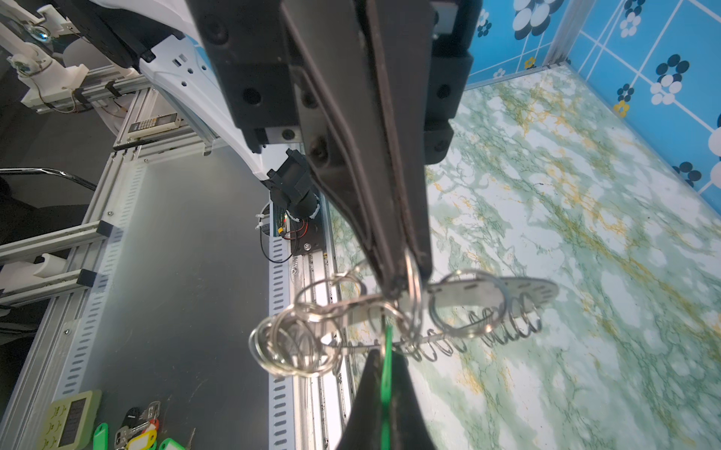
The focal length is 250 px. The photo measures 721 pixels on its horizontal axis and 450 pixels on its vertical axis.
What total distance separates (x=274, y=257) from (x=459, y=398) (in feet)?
1.295

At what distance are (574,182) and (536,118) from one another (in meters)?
0.189

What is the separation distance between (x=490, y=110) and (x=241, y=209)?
651mm

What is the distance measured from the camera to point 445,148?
13.1 cm

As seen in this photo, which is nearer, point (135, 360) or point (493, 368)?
point (493, 368)

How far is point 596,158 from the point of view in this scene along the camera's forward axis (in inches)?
21.98

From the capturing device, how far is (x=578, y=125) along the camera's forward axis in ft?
1.991

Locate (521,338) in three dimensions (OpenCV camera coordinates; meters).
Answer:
(0.236, 0.178, 0.409)

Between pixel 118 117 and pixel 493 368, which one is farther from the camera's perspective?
pixel 118 117

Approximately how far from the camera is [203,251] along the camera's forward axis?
52.5cm

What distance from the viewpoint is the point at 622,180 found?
1.732 feet

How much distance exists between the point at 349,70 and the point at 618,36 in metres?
0.867

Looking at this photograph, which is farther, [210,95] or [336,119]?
[210,95]

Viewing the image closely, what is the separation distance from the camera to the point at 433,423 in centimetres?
36.7

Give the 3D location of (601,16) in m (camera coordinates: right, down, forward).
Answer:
(0.557, -0.472, 0.620)

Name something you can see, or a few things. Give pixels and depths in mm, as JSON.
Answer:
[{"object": "green key tag", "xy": [386, 383], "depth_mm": 73}]

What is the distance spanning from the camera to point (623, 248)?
46.3 centimetres

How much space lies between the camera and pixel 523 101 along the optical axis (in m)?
0.659
